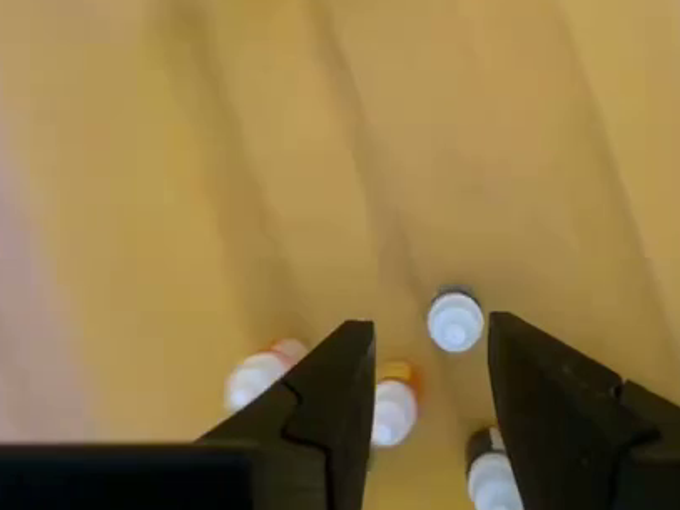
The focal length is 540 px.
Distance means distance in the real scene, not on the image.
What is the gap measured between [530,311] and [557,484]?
4.89 inches

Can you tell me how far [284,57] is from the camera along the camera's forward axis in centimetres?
20.6

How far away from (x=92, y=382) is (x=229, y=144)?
4.43 inches

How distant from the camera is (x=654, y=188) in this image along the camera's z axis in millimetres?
181

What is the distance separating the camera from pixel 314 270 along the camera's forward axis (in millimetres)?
207

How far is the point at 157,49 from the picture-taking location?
217 mm

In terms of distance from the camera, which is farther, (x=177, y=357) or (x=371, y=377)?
(x=177, y=357)

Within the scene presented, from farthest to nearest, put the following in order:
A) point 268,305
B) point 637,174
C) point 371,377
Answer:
1. point 268,305
2. point 637,174
3. point 371,377

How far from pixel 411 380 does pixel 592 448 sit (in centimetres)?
12.5

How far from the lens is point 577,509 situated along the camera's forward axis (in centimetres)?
6.8

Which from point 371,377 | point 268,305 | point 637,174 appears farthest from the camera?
point 268,305

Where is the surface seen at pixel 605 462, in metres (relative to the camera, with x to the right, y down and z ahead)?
(0.031, 0.024, 0.061)

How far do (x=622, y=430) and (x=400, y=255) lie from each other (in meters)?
0.14

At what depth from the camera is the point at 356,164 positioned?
0.20m

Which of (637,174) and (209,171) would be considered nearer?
(637,174)

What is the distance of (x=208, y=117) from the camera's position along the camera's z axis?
0.21 metres

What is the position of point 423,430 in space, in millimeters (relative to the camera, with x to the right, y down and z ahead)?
(32, 66, 201)

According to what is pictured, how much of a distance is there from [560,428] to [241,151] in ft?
0.55

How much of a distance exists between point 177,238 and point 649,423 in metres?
0.19

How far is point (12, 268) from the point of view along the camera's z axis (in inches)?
9.24

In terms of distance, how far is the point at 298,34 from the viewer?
205 mm

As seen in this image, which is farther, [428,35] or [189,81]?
[189,81]

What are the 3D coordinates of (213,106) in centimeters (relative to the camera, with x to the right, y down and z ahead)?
(-4.9, -5.8, 21.3)
